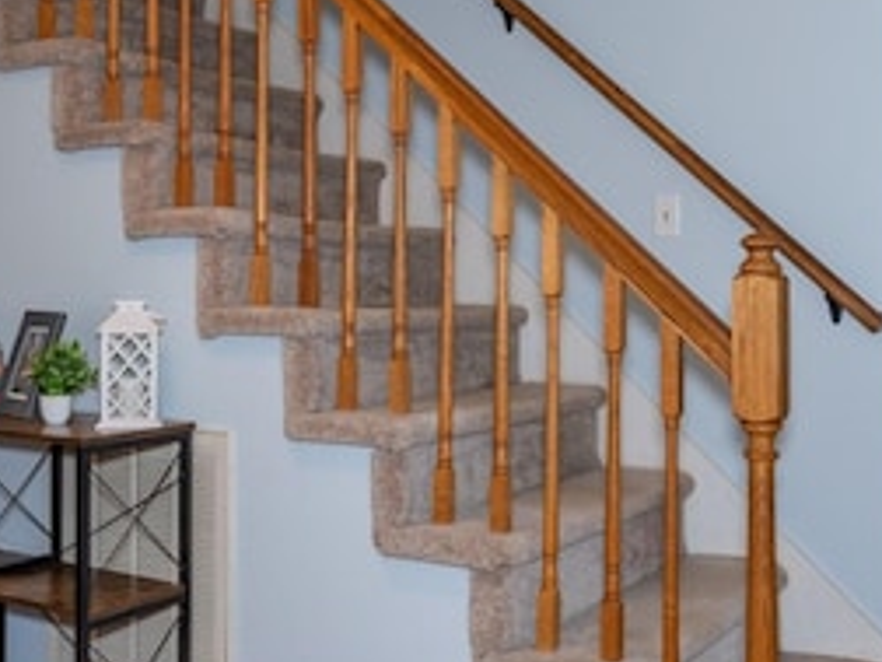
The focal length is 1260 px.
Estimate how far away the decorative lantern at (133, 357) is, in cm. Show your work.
Edges: (130, 299), (128, 430)
True size ≈ 28.7 cm
Apparent size = √((130 − 128)² + (430 − 299)²) = 131 px
Distance from the camera = focal length × true size ÷ apparent size = 1260 × 28.7 ÷ 131 = 276.0 cm
